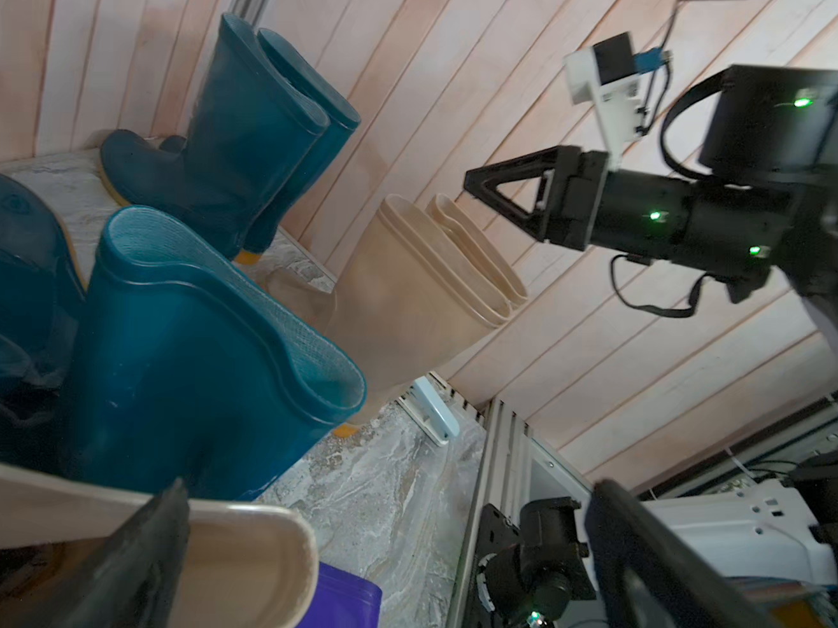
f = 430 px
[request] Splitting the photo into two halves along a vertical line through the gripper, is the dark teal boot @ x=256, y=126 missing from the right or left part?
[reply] right
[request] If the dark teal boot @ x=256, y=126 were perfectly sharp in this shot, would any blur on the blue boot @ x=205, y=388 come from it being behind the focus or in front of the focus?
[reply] in front of the focus
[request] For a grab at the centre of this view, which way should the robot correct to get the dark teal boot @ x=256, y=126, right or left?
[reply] left
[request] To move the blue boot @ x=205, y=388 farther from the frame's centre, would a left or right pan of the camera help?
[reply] right
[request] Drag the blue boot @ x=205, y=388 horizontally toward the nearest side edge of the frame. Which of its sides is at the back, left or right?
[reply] right
